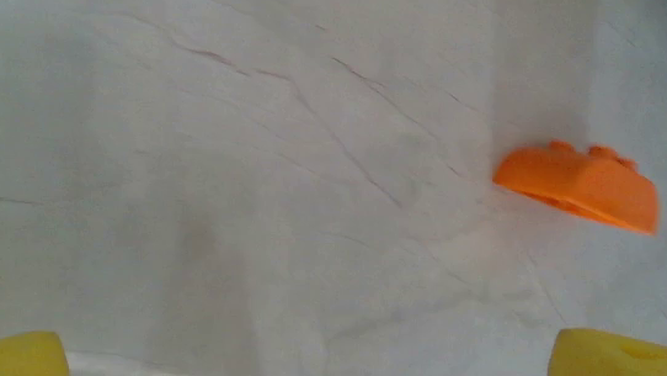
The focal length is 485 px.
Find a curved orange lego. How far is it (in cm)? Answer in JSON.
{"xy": [581, 183], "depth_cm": 15.8}
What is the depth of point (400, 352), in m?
0.175
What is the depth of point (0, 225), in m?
0.107
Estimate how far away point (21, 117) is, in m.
0.106
